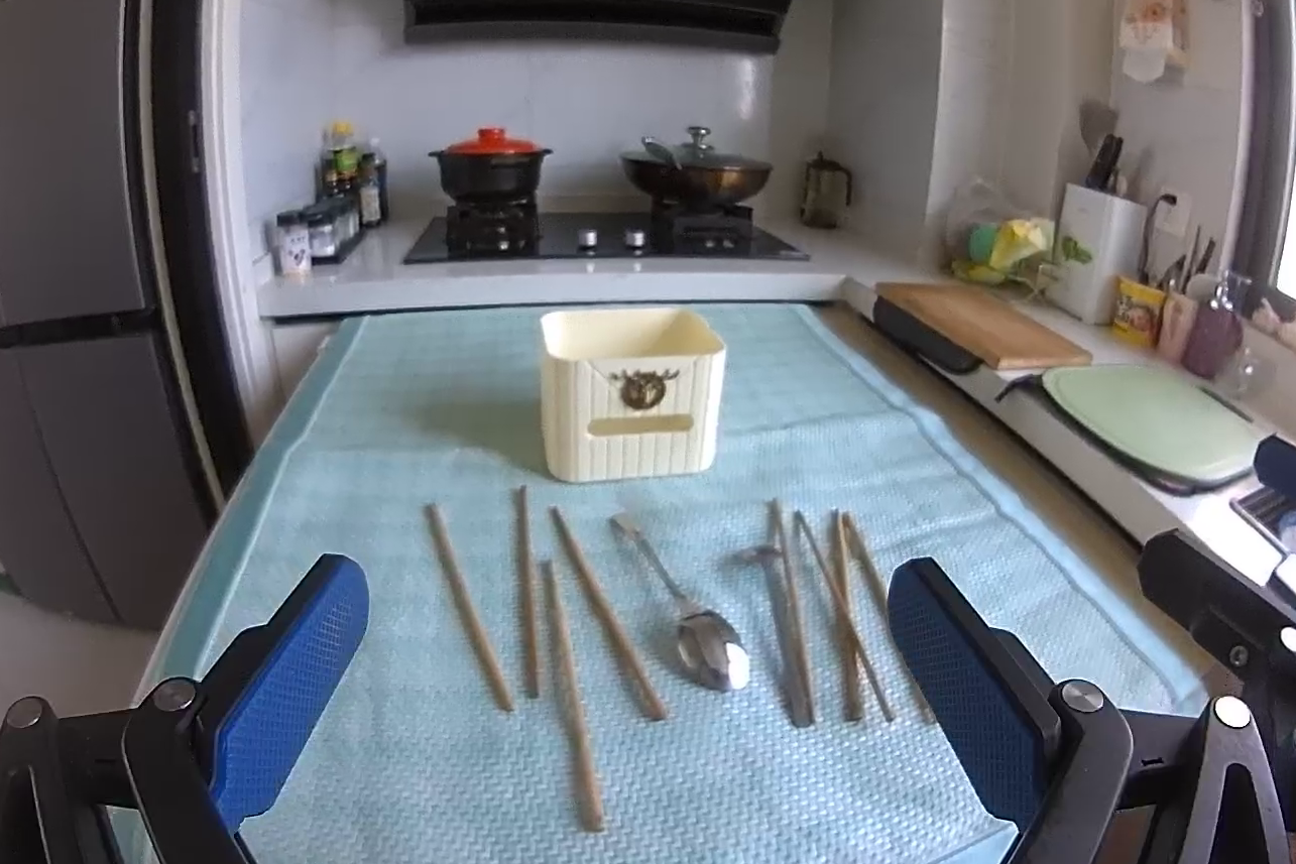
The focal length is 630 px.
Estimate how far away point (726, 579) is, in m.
0.461
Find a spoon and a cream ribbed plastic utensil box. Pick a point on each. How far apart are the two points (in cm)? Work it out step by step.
Spoon: at (716, 660), depth ≈ 37.2 cm
Cream ribbed plastic utensil box: at (631, 383), depth ≈ 53.1 cm
Offset in the image plane ≈ 18.7 cm
Depth offset = 53.1 − 37.2 = 15.9 cm
Straight-line distance = √(offset in the image plane² + depth offset²) = √(18.7² + 15.9²) = 24.5 cm
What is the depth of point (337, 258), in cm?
102.6
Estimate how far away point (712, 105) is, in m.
1.439
